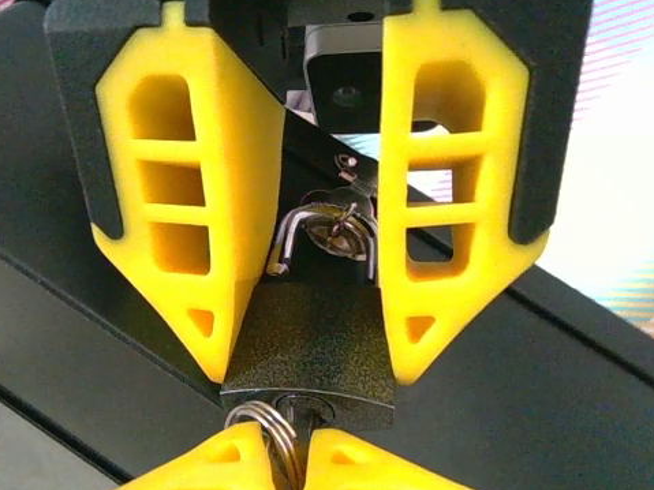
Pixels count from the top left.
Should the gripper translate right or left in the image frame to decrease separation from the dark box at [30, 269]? Left
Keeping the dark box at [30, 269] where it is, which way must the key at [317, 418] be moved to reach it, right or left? Left
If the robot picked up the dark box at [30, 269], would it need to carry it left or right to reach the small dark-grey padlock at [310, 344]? Right
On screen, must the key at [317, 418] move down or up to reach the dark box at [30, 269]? Up
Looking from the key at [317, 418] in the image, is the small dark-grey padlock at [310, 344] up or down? Up
